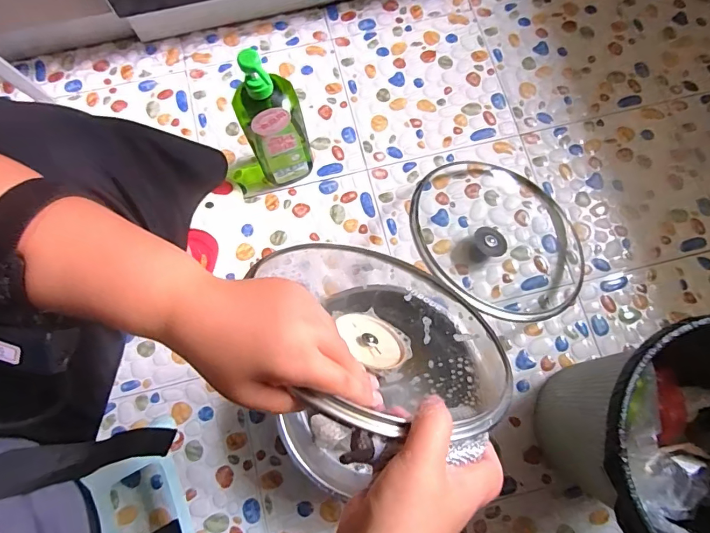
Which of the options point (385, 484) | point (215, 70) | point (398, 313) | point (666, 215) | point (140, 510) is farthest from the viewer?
point (215, 70)

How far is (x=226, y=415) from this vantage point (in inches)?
27.73

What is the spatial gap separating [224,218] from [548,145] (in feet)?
2.013

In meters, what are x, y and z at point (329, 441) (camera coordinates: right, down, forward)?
(-0.038, 0.266, 0.645)

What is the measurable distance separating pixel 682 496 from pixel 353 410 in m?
0.480

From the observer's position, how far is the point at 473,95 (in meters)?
0.843

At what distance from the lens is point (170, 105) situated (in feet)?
2.805

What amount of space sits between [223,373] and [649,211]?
804 mm

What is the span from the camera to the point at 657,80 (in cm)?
83.6

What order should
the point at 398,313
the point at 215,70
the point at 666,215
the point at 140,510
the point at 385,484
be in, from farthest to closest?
the point at 215,70 > the point at 666,215 > the point at 140,510 > the point at 398,313 > the point at 385,484

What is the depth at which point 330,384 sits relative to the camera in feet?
0.891

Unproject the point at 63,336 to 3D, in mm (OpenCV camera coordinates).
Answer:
(-196, 47, 289)

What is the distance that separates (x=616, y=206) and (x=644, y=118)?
0.191m

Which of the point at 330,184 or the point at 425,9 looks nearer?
the point at 330,184

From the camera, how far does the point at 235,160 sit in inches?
32.48

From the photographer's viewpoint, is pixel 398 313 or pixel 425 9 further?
pixel 425 9

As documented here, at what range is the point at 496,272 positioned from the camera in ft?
2.473

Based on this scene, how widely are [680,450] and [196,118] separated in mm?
944

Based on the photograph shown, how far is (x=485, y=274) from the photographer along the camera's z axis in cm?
75.3

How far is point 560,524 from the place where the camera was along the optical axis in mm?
650

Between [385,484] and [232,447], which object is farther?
[232,447]

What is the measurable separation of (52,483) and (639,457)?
0.591m

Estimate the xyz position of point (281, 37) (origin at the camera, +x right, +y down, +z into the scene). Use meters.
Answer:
(-0.150, -0.466, 0.885)
